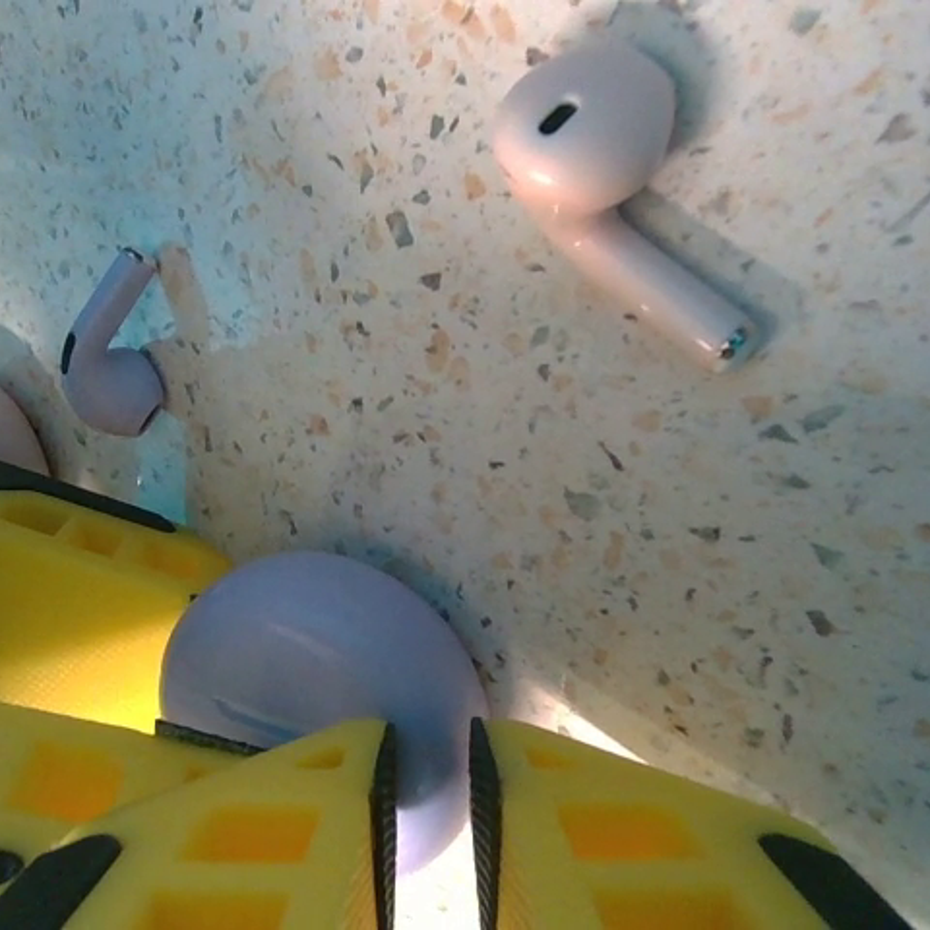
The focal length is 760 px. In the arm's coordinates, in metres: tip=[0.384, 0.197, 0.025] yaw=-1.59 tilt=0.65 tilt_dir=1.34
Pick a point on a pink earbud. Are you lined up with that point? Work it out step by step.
Pink earbud: at (603, 146)
Where the gripper would land, going straight down: (436, 750)
Error right in the image ~ 0.016 m
Error up in the image ~ 0.068 m
Image right, in the arm's axes = (cos(yaw), sin(yaw)) = (cos(-1.59), sin(-1.59)) = (-0.019, -1.000)
Image up, in the arm's axes = (-sin(yaw), cos(yaw)) = (1.000, -0.019)
Move = error right * image right + error up * image up = 0.016 * (-0.019, -1.000) + 0.068 * (1.000, -0.019) = (0.068, -0.017) m
Goal = tip + move = (0.384, 0.197) + (0.068, -0.017) = (0.452, 0.180) m
Length of the move = sqrt(0.068**2 + (-0.017)**2) = 0.070 m
Lined up (within 0.02 m)? 0.070 >= 0.02, so no
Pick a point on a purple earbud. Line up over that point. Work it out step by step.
Purple earbud: at (115, 369)
Where the gripper would land, going straight down: (436, 750)
Error right in the image ~ -0.072 m
Error up in the image ~ 0.039 m
Image right, in the arm's axes = (cos(yaw), sin(yaw)) = (cos(-1.59), sin(-1.59)) = (-0.019, -1.000)
Image up, in the arm's axes = (-sin(yaw), cos(yaw)) = (1.000, -0.019)
Move = error right * image right + error up * image up = -0.072 * (-0.019, -1.000) + 0.039 * (1.000, -0.019) = (0.040, 0.071) m
Goal = tip + move = (0.384, 0.197) + (0.040, 0.071) = (0.424, 0.268) m
Length of the move = sqrt(0.040**2 + 0.071**2) = 0.081 m
Lined up before the move (within 0.02 m)? 0.081 >= 0.02, so no
